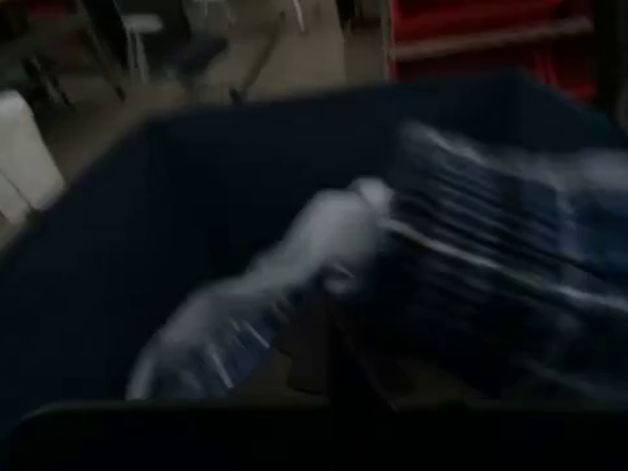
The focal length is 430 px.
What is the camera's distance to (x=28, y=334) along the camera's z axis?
20.1 cm

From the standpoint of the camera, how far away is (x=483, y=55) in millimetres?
1949

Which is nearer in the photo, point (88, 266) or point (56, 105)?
point (88, 266)

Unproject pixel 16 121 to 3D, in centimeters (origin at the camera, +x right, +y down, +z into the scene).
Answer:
(-167.8, -64.5, 229.7)

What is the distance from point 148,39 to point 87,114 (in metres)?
0.906

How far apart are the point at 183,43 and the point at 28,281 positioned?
3309 mm

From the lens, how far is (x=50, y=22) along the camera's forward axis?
11.004ft

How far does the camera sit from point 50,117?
350.6 centimetres

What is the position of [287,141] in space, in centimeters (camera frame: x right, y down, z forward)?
(-1.9, -6.6, 29.8)

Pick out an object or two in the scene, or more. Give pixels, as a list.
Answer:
- plaid shirt [488, 288]

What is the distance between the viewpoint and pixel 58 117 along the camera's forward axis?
3.479 m

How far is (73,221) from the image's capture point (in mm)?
240

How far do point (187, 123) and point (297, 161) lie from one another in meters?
0.085

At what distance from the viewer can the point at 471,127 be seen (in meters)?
0.265

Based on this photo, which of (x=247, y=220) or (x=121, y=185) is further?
(x=247, y=220)

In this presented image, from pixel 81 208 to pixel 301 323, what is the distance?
0.708ft

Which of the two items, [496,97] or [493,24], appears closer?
[496,97]

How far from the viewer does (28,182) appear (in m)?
2.443
